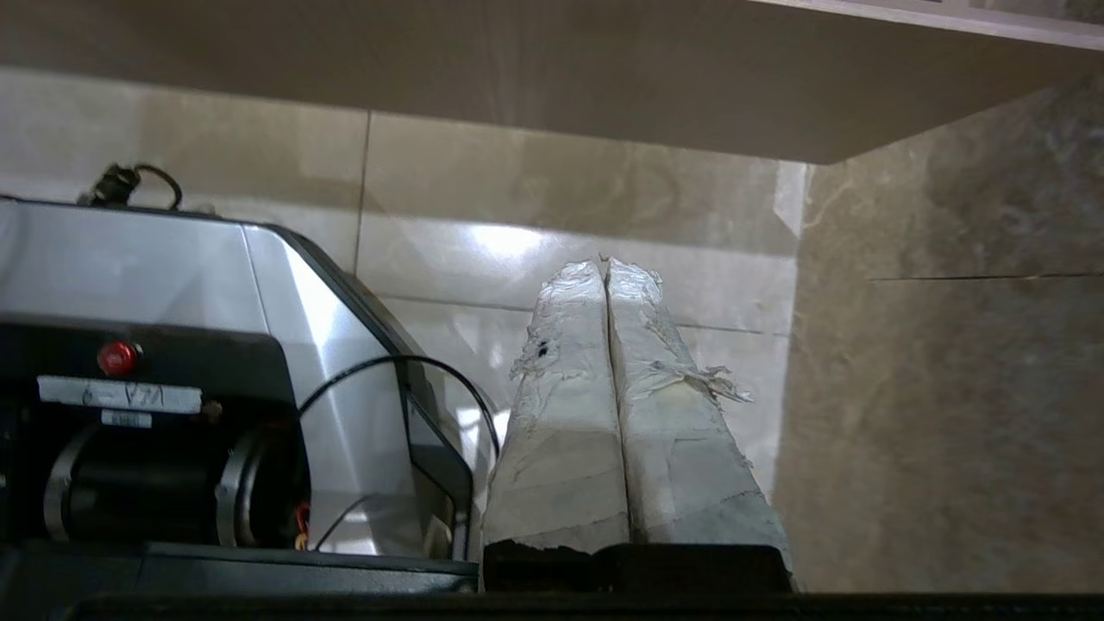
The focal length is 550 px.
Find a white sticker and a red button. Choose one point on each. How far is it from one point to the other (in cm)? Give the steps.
White sticker: at (74, 391), depth: about 43.2 cm
Red button: at (116, 359), depth: about 42.0 cm
Offset in the image plane: about 5.1 cm
Depth offset = 43.2 - 42.0 = 1.2 cm
Total distance = sqrt(offset in the image plane^2 + depth offset^2) = sqrt(5.1^2 + 1.2^2) = 5.2 cm
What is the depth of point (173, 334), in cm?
41.7
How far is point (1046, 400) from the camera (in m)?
0.349
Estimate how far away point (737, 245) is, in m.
0.642
